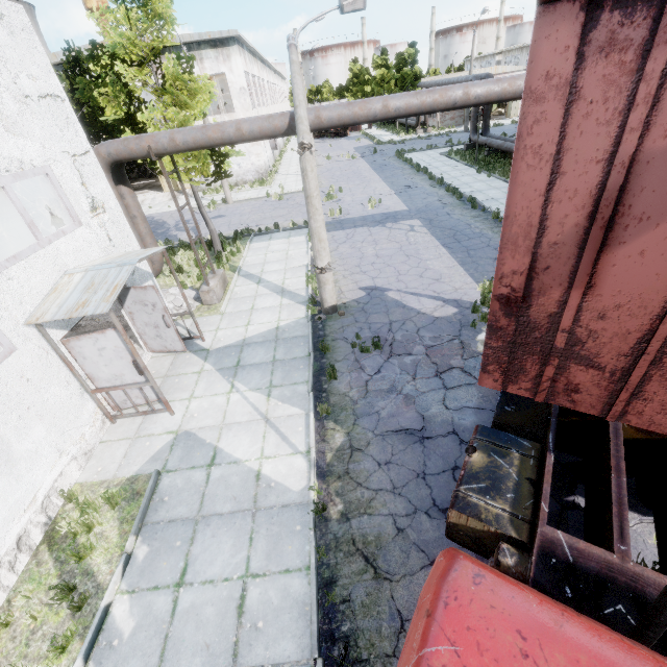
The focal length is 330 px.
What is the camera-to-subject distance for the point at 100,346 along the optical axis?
23.4 ft

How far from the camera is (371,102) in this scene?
9102 mm

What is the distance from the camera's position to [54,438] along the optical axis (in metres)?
6.41

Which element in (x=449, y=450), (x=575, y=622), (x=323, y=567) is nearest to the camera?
(x=575, y=622)

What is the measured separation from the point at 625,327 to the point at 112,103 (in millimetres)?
17018

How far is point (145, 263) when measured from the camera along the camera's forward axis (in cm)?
1041

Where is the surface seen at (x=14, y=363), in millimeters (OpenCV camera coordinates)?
(-5582, 519, 5828)

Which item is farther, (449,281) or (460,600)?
(449,281)

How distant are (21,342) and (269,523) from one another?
5482 mm

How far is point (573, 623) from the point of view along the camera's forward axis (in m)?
1.40

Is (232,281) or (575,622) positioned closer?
(575,622)

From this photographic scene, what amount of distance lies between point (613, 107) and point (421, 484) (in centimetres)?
557

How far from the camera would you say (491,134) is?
27.2m

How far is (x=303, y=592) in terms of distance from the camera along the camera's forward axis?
473 centimetres

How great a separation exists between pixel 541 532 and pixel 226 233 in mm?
19111

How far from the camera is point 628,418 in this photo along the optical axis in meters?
2.63

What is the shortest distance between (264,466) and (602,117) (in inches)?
260

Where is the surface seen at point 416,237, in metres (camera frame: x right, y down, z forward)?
(3.70, -4.30, 14.89)

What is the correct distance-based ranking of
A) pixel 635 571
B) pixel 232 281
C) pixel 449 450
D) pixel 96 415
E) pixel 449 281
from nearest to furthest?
1. pixel 635 571
2. pixel 449 450
3. pixel 96 415
4. pixel 449 281
5. pixel 232 281

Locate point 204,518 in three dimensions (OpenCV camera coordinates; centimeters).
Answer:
(-223, 321, 578)

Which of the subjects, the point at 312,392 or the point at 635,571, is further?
the point at 312,392

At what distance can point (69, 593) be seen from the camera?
5062 mm

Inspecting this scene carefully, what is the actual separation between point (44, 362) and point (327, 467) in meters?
5.80
